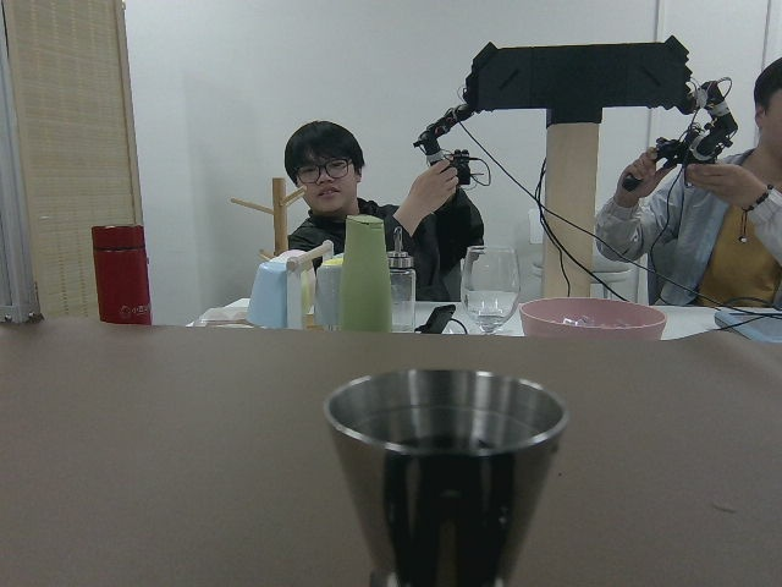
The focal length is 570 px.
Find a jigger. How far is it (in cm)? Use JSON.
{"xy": [455, 486], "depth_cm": 17.5}
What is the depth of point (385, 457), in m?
0.180
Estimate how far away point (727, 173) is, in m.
1.203
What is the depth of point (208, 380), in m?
0.513
